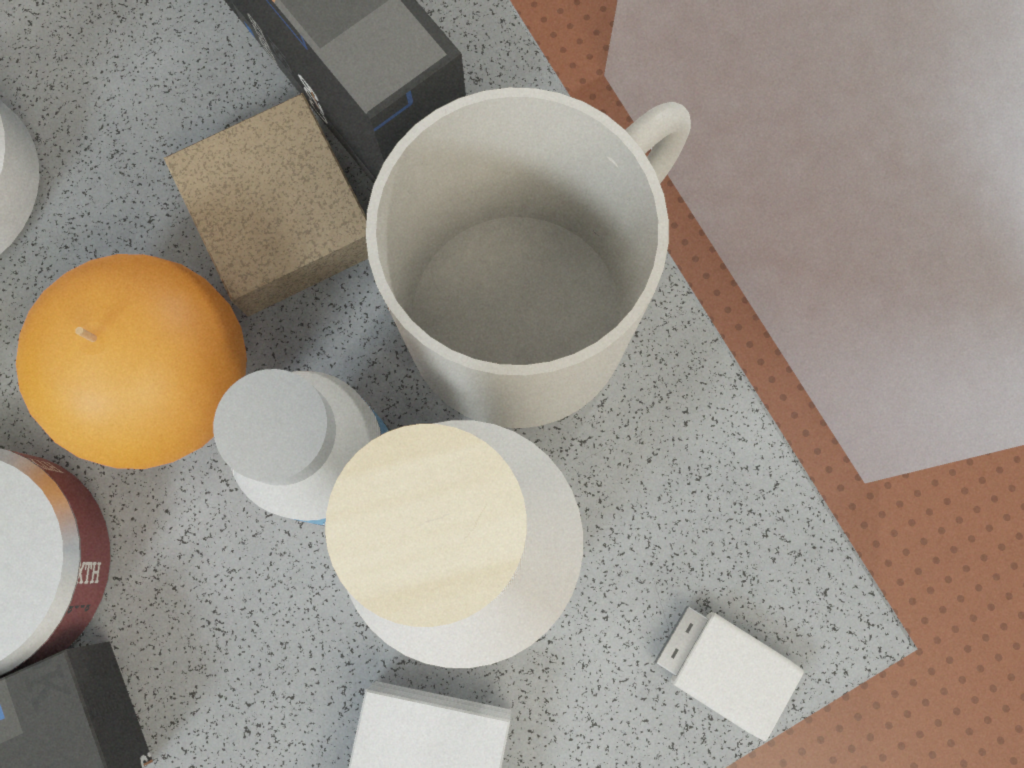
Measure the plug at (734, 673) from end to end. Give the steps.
Real size ~ 4.8 cm
Endpoints: (670, 633), (784, 705)
Apparent size = sqrt((784 - 670)**2 + (705 - 633)**2) = 135 px
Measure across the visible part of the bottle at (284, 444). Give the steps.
Real size ~ 4.3 cm
Endpoints: (249, 497), (331, 376)
Apparent size = sqrt((331 - 249)**2 + (497 - 376)**2) = 146 px
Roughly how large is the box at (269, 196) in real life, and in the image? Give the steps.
Real size ~ 6.9 cm
Endpoints: (235, 125), (311, 285)
Apparent size = sqrt((311 - 235)**2 + (285 - 125)**2) = 177 px
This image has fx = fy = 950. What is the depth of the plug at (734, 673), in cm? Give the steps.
Distance from the camera = focal length * real size / apparent size = 950 * 4.8 / 135 = 33.8 cm
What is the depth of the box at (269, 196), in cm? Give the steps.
Distance from the camera = focal length * real size / apparent size = 950 * 6.9 / 177 = 37.0 cm
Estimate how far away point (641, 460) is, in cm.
37.5
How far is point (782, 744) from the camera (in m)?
1.008
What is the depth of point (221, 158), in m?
0.373
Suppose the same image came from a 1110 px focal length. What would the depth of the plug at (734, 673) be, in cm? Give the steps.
Distance from the camera = focal length * real size / apparent size = 1110 * 4.8 / 135 = 39.5 cm
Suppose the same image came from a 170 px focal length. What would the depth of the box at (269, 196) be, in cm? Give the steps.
Distance from the camera = focal length * real size / apparent size = 170 * 6.9 / 177 = 6.6 cm
